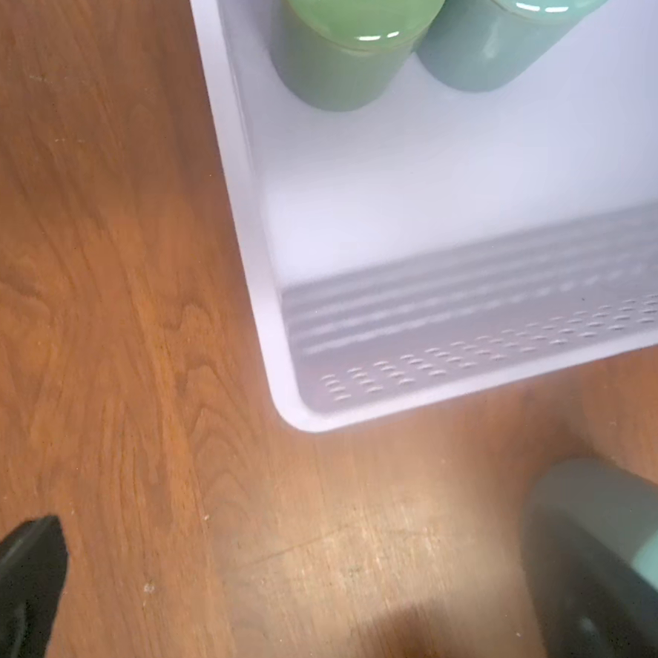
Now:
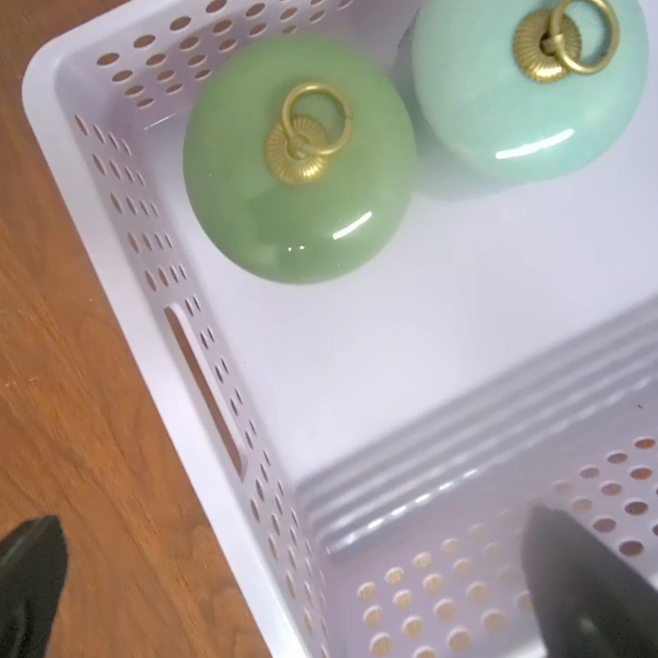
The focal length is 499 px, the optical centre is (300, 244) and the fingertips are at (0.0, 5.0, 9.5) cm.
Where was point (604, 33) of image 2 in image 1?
out of view
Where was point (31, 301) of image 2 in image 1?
[95, 77]
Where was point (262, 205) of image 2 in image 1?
out of view
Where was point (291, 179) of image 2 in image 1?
out of view
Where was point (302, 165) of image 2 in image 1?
out of view
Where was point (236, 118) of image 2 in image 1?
out of view
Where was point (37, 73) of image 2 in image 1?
out of view
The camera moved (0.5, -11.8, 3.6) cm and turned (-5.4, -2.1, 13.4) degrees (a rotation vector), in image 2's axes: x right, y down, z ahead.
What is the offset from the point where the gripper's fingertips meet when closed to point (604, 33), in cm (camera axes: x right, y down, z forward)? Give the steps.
Same point in image 1: out of view, so can't triangulate
Estimated depth ≈ 16.4 cm
Right of the camera ≈ 10.0 cm
Down from the camera ≈ -6.5 cm
From the fingertips = (right, down, depth) − fingertips = (10.0, -6.5, 16.4) − (0.0, 5.0, 9.5) = (10.0, -11.5, 6.9) cm
Is that point where the fingertips would close? no
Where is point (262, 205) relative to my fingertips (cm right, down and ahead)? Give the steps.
Same point in image 1: out of view, so can't triangulate
Estimated depth ≈ 16.7 cm
Right of the camera = (x − centre x) × depth ÷ focal length = (262 − 300) × 16.7 ÷ 499 = -1.3 cm
Down from the camera = (y − centre y) × depth ÷ focal length = (205 − 244) × 16.7 ÷ 499 = -1.3 cm
From the fingertips = (right, down, depth) − fingertips = (-1.3, -1.3, 16.7) − (0.0, 5.0, 9.5) = (-1.3, -6.3, 7.2) cm
Is that point where the fingertips would close? no
